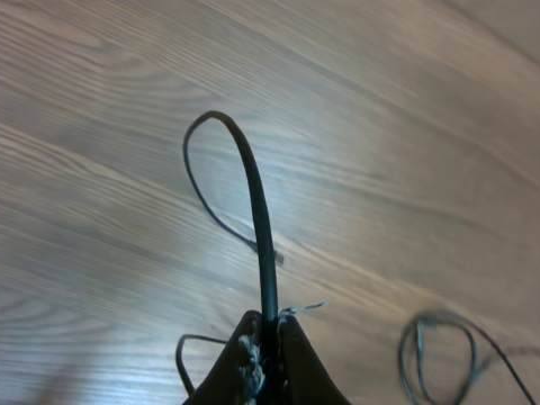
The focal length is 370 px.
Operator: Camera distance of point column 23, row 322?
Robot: 38.5 centimetres
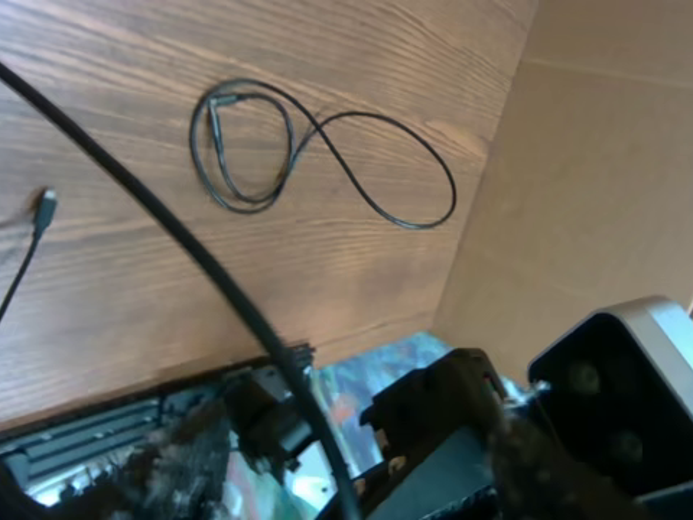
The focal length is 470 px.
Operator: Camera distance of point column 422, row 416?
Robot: 16.6 centimetres
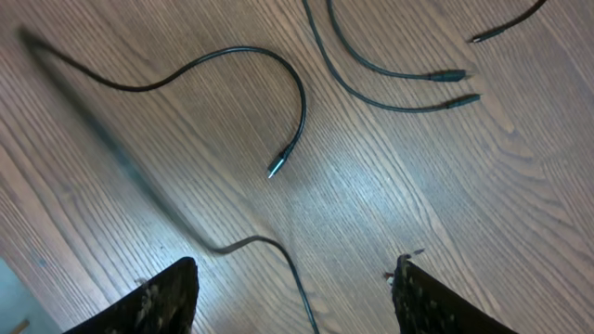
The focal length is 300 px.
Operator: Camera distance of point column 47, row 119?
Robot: 31.7 centimetres
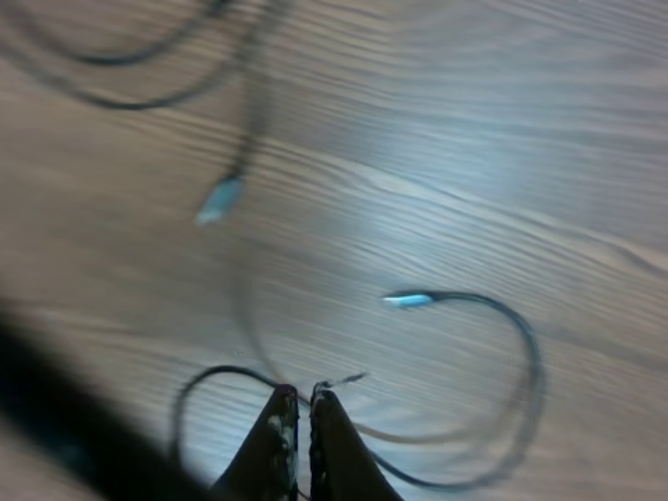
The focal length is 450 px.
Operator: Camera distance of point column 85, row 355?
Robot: 33.0 centimetres
